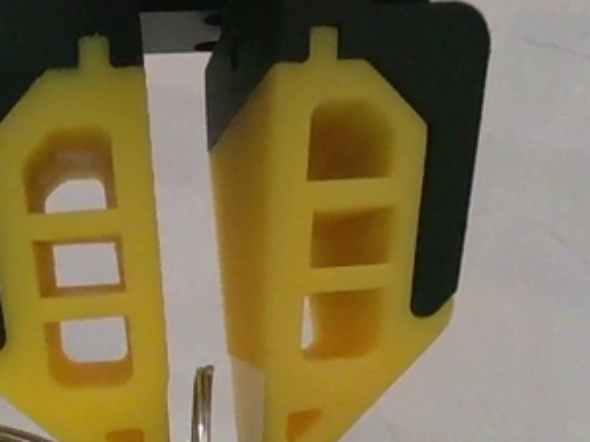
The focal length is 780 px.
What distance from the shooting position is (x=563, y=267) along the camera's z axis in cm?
38.6

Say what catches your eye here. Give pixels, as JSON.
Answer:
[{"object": "silver-grey metal keyring", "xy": [198, 421]}]

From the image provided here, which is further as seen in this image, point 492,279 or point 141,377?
point 492,279

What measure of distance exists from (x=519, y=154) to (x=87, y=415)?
1.245 ft

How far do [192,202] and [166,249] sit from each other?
33 millimetres

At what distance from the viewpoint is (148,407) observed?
0.099 meters

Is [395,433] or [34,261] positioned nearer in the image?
[34,261]

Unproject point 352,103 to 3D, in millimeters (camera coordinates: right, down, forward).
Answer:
(7, -14, 96)

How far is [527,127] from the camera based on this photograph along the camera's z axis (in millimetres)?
464

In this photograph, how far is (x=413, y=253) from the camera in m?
0.104

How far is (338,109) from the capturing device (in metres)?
0.098

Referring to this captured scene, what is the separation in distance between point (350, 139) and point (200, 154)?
0.279 meters

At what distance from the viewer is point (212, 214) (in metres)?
0.350

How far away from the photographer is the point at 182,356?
291 millimetres

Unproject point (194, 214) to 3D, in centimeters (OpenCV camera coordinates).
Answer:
(-4.6, -0.3, 34.7)

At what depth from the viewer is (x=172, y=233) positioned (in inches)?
13.20

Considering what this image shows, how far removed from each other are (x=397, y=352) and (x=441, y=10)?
44mm

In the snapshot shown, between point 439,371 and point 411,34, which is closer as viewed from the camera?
point 411,34
